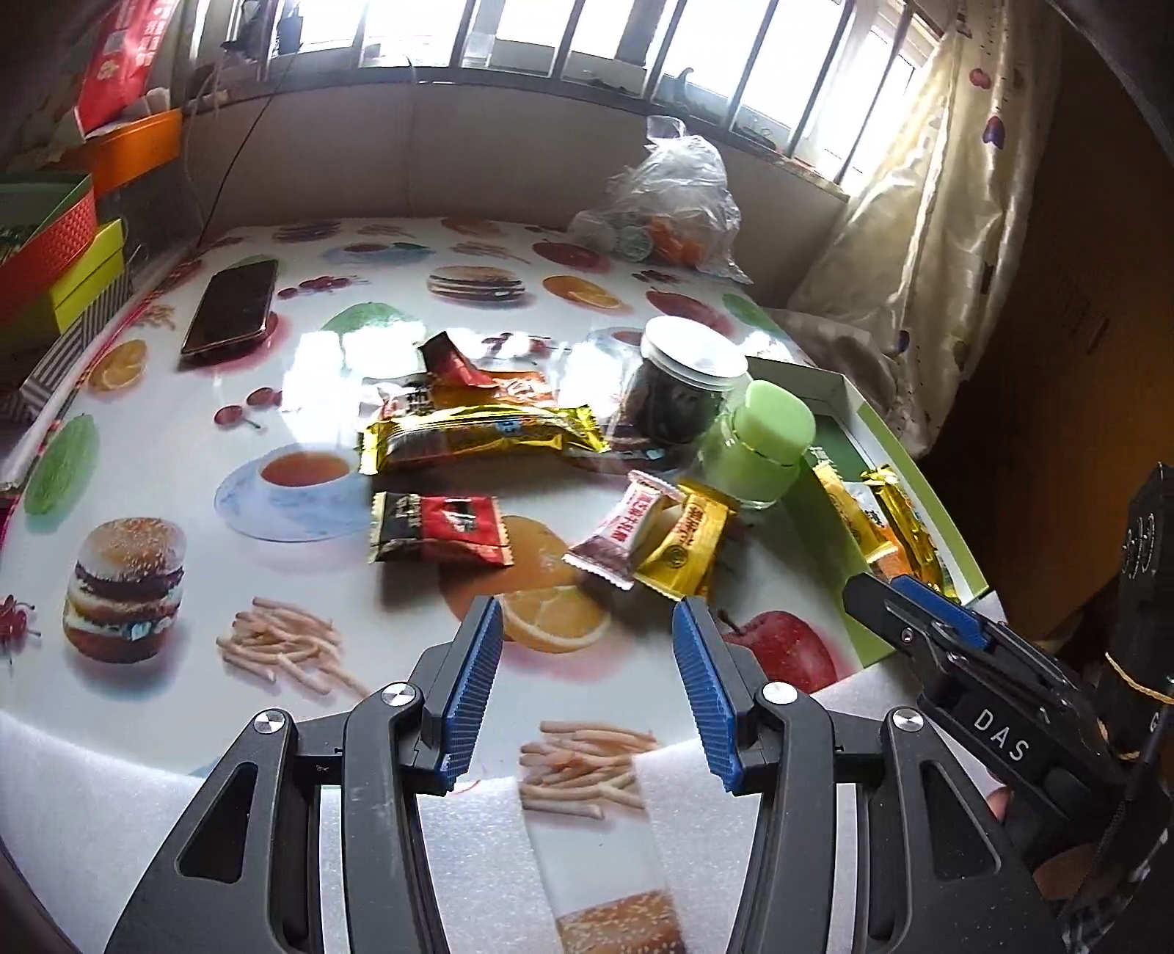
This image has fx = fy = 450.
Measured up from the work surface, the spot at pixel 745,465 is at 3.4 cm.
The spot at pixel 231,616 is 0.0 cm above the work surface.
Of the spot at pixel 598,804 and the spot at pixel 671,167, the spot at pixel 598,804 is lower.
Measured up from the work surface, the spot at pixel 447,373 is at 2.0 cm.
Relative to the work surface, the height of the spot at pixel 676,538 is 1.9 cm.
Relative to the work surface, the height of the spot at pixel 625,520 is 2.0 cm.
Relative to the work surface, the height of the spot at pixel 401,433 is 2.0 cm.
